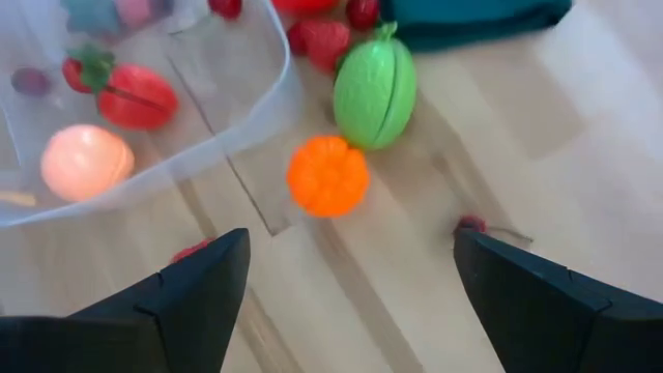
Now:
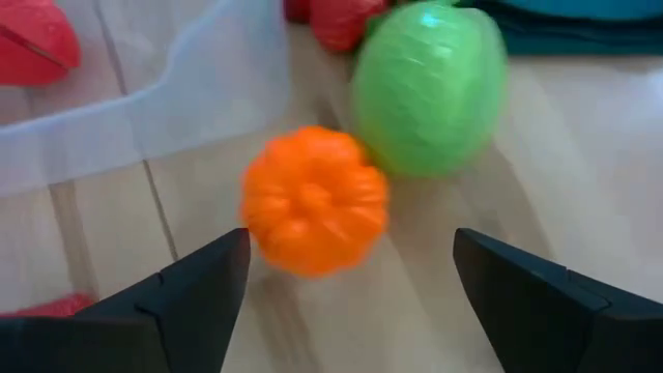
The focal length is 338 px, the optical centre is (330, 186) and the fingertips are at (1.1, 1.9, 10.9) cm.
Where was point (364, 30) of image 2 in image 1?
[339, 59]
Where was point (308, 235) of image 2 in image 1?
[330, 196]
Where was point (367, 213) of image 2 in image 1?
[359, 176]
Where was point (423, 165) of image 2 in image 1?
[381, 142]
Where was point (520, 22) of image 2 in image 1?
[435, 29]
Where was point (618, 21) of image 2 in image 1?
[498, 19]
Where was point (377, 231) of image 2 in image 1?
[366, 183]
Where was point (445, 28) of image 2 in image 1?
[379, 57]
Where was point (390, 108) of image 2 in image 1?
[358, 109]
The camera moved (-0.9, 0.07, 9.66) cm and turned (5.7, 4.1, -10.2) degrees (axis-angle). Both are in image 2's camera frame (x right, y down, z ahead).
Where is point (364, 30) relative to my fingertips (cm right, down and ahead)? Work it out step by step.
In image 1: (339, 59)
Lens distortion: small
Without the rotation = (339, 59) rotated by (-5.7, -4.1, 10.2) degrees = (334, 97)
Shift in y = 97 − 30 = 67 px
Pixels from centre = 97 − 186 = -89 px
Depth = (focal length × move down − pixels from centre × move ahead) ÷ shift = (338 × 0.07 − (-89) × 9.66) ÷ 67 = (23.66 − (-859.74)) ÷ 67 = 883.4 ÷ 67 = 13.2 cm
Right of the camera = (x − centre x) × depth ÷ focal length = (364 − 330) × 13.2 ÷ 338 = 1.3 cm
Down from the camera = (y − centre y) × depth ÷ focal length = (30 − 186) × 13.2 ÷ 338 = -6.1 cm
From the fingertips = (right, down, depth) − fingertips = (1.3, -6.1, 13.2) − (1.1, 1.9, 10.9) = (0.2, -8.0, 2.3) cm
If I closed now, would that point be between the fingertips? no
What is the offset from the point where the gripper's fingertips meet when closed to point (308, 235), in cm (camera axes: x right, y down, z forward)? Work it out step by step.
In image 1: (330, 196)
Lens distortion: small
Without the rotation = (330, 196) rotated by (-5.7, -4.1, 10.2) degrees = (301, 227)
Shift in y = 227 − 235 = -8 px, too small to triangulate
Depth by eye ≈ 10.4 cm
Right of the camera = (x − centre x) × depth ÷ focal length = (308 − 330) × 10.4 ÷ 338 = -0.7 cm
Down from the camera = (y − centre y) × depth ÷ focal length = (235 − 186) × 10.4 ÷ 338 = 1.5 cm
From the fingertips = (right, down, depth) − fingertips = (-0.7, 1.5, 10.4) − (1.1, 1.9, 10.9) = (-1.8, -0.4, -0.5) cm
If I closed now, would that point be between the fingertips? yes
